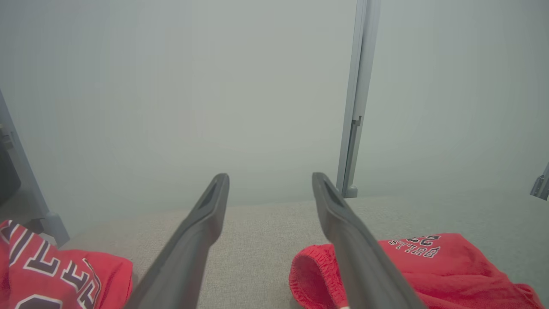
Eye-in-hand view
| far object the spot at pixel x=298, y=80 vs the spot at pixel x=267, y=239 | the spot at pixel x=298, y=80 |
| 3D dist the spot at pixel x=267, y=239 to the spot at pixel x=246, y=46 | 50.8 centimetres |
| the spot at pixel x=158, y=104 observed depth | 58.8 centimetres |
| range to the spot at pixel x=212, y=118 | 62.6 centimetres |
